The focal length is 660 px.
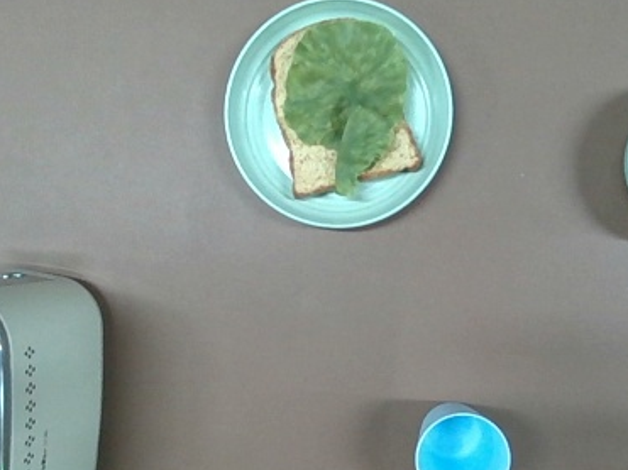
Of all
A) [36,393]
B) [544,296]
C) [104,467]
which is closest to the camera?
[36,393]

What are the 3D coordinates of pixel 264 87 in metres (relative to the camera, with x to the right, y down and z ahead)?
(-0.043, -0.130, 0.604)

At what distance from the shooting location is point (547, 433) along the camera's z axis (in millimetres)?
585

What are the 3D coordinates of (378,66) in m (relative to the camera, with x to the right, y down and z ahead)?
(0.056, -0.143, 0.579)

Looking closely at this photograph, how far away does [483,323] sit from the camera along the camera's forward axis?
59.3cm

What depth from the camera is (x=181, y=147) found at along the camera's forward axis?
0.625m

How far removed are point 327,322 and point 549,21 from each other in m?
0.335

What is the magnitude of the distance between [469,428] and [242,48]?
401 millimetres

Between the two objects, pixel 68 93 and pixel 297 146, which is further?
pixel 68 93

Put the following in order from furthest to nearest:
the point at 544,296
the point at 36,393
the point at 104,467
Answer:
1. the point at 104,467
2. the point at 544,296
3. the point at 36,393

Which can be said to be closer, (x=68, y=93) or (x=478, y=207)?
(x=478, y=207)

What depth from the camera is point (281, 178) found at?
23.72 inches

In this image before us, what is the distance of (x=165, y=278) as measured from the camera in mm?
624

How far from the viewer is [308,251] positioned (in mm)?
611

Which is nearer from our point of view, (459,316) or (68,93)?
(459,316)

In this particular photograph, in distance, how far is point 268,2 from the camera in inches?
24.36

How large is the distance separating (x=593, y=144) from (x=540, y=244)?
100mm

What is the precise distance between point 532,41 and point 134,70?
36.1 cm

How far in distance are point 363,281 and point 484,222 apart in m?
0.124

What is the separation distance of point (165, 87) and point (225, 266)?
17.3 cm

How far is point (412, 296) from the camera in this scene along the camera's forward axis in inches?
23.65

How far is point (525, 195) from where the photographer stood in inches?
23.31

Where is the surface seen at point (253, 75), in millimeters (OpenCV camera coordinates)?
(-53, -140, 605)
